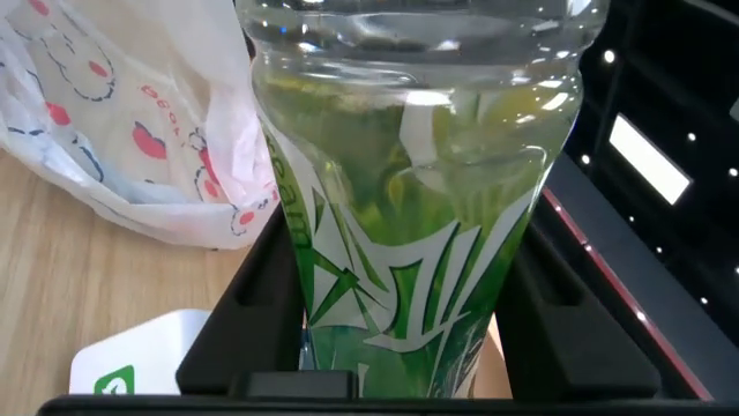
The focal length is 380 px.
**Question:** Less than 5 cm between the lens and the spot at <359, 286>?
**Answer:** no

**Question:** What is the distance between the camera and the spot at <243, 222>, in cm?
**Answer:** 27.0 cm

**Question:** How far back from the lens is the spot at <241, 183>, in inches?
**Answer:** 14.5 in

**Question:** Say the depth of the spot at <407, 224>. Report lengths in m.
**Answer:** 0.073 m

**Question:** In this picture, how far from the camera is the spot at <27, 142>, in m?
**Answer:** 0.166 m

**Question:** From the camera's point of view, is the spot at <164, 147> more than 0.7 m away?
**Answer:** no

